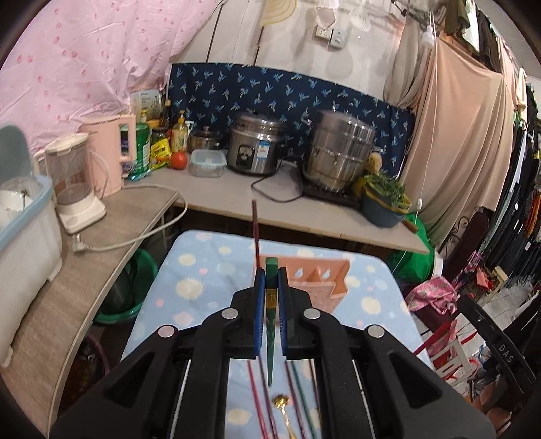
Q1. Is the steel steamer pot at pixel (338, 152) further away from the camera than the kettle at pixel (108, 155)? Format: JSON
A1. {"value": true}

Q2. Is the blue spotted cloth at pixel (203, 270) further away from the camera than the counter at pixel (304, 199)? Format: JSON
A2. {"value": false}

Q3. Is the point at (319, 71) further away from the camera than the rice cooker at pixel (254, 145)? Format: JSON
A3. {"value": true}

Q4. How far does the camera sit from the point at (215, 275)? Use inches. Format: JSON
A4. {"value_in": 18.8}

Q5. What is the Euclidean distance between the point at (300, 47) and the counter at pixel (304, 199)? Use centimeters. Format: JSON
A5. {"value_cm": 90.5}

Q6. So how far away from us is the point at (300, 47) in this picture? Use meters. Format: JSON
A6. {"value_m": 0.880}

